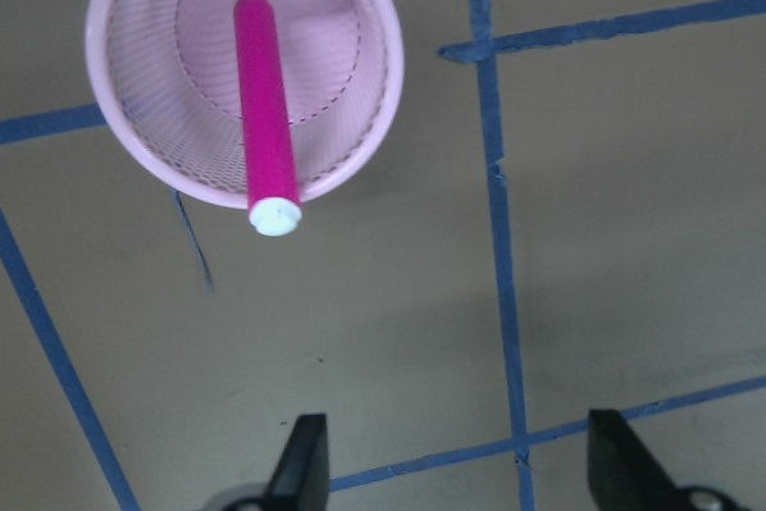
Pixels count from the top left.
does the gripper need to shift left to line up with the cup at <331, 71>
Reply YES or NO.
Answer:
YES
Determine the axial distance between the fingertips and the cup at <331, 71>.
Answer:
11.9 centimeters
